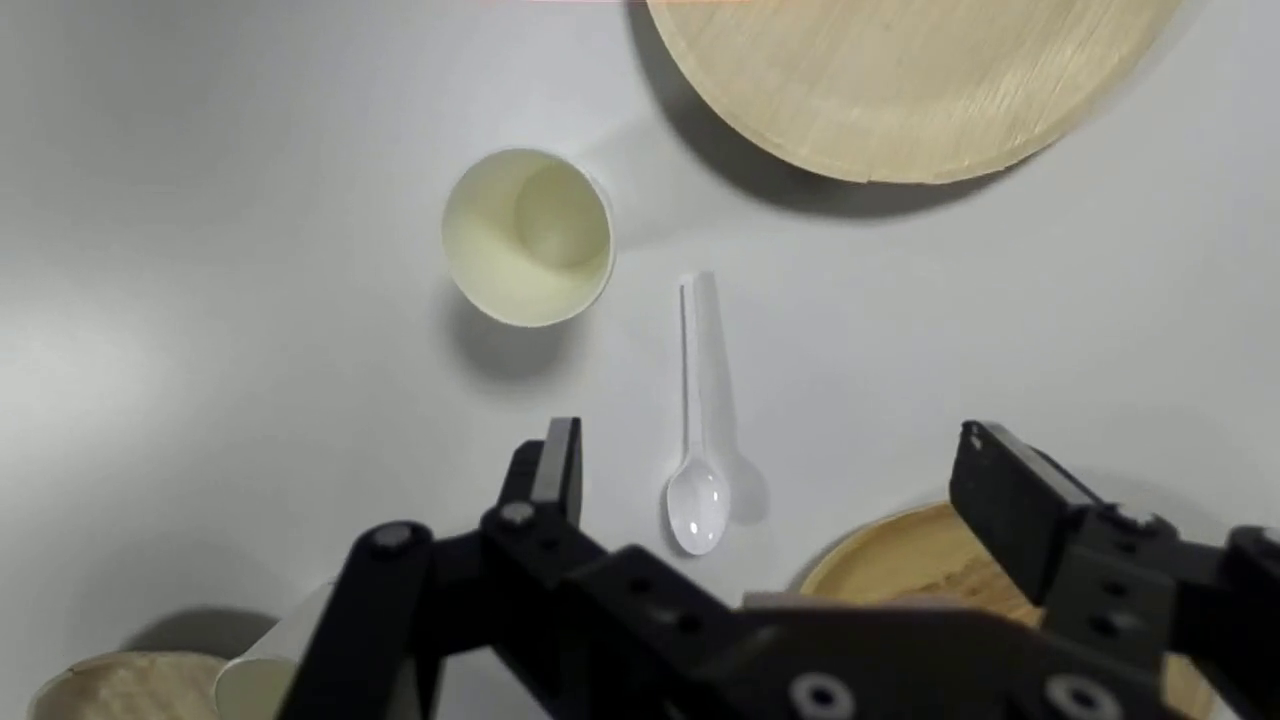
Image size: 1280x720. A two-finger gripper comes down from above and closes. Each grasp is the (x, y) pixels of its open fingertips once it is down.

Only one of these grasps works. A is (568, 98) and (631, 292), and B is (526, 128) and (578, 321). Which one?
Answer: B

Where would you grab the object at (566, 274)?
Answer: [[486, 144], [590, 315]]

